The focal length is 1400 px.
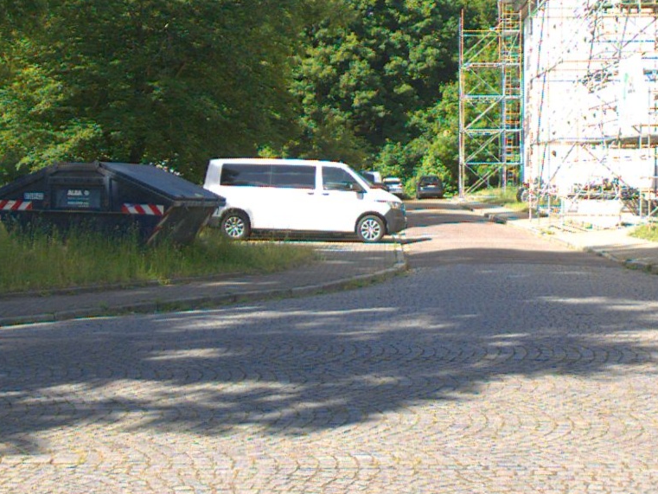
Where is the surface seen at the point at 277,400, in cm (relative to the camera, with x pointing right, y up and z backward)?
(-35, -99, -951)

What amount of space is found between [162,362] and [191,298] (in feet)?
23.4

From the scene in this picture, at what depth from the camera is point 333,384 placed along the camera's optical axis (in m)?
10.2

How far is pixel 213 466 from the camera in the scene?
24.3 feet

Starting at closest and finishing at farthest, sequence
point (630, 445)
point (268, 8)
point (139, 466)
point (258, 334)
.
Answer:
point (139, 466) → point (630, 445) → point (258, 334) → point (268, 8)

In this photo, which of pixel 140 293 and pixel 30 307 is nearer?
pixel 30 307

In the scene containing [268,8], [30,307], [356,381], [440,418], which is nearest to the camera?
[440,418]

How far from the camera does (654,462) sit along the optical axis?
24.7 feet

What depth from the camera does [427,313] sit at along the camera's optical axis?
1563 cm

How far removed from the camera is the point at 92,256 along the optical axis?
67.2ft

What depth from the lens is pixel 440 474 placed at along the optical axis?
281 inches

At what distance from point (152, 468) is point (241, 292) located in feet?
38.7

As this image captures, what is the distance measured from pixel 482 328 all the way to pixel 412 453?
20.8 feet

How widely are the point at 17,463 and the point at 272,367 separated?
12.2 ft

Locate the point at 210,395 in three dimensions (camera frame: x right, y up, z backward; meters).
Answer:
(-0.83, -0.98, -9.78)

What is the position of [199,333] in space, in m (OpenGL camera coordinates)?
(-1.27, -0.80, -13.73)

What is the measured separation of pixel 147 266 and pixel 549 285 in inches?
233

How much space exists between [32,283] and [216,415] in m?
10.3

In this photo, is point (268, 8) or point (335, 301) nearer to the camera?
point (335, 301)

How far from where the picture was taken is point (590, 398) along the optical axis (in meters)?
9.67

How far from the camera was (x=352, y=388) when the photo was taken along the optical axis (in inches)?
397

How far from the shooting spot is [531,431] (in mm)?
8391

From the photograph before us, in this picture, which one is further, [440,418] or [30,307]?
[30,307]
